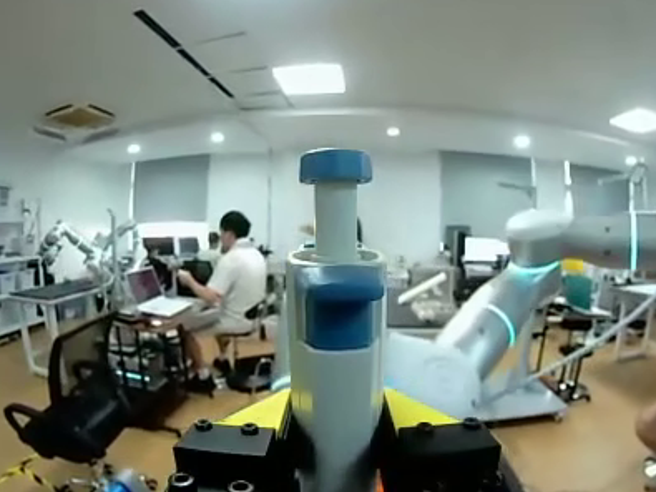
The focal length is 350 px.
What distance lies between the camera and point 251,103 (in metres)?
3.641

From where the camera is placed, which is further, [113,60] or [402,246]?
[402,246]

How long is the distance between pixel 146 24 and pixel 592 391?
170.43 inches

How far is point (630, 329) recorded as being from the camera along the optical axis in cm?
311.3

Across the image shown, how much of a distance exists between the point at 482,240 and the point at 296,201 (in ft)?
9.595

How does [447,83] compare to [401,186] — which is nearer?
[447,83]

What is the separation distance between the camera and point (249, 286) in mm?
2503

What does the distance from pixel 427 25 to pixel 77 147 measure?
4.592 meters

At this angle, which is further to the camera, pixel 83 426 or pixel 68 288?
pixel 68 288

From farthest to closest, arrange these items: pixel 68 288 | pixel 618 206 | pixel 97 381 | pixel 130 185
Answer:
pixel 130 185 → pixel 618 206 → pixel 68 288 → pixel 97 381

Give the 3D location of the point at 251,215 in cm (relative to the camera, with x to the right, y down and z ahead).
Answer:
(-120.2, -48.7, 546.8)

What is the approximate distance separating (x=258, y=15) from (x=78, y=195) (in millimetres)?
4339

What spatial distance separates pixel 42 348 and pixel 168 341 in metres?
1.844

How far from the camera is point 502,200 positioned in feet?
17.064

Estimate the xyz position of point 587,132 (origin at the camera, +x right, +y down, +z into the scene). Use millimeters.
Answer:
(3310, -1502, 3465)

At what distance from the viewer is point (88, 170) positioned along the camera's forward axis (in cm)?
470.9

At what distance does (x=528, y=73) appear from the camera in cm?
246.5

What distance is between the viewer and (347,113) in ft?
12.259

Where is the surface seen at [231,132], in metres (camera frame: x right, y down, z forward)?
(-1.245, -1.478, 4.290)

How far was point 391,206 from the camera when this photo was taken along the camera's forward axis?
17.444ft

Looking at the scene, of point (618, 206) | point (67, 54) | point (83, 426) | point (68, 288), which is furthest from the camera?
point (618, 206)

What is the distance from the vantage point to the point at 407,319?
1933 millimetres

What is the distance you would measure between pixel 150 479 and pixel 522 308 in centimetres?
180.4
